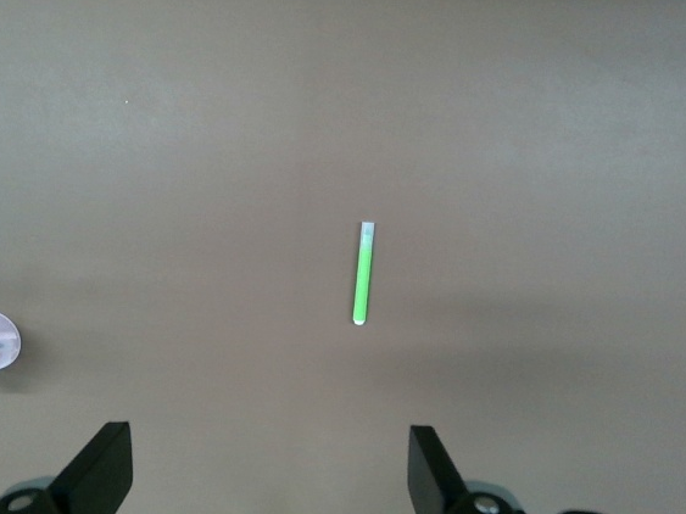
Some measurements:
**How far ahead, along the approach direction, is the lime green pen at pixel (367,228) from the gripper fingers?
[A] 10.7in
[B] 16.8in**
[B] 16.8in

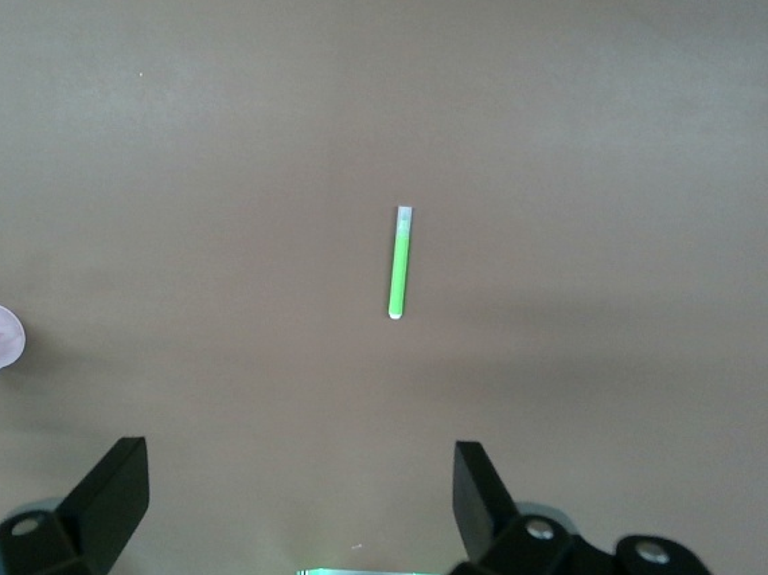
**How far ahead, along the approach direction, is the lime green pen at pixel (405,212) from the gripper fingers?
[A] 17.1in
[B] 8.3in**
[A] 17.1in

